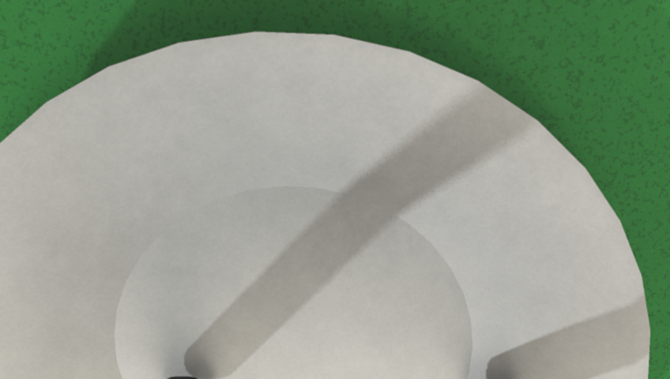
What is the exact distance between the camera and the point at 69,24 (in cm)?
12.2

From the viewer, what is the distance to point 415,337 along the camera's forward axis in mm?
143

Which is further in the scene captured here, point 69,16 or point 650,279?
point 650,279

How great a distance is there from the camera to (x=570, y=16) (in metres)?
0.122

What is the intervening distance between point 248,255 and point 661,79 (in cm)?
10.1

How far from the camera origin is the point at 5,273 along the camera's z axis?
123 millimetres

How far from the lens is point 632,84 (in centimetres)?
12.6

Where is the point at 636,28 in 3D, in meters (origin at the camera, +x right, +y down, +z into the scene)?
(0.064, -0.035, 0.122)

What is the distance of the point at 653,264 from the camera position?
141 millimetres

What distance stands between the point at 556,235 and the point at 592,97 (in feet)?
0.107

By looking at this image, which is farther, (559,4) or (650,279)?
(650,279)

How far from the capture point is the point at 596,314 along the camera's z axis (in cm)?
12.6

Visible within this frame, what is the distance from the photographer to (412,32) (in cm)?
12.3

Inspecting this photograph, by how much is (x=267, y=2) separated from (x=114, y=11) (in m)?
0.032

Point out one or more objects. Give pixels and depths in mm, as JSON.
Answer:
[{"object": "plate", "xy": [306, 226], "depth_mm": 133}]

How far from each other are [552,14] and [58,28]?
0.105 m

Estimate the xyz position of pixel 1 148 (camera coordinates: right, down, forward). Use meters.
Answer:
(-0.063, -0.008, 0.109)
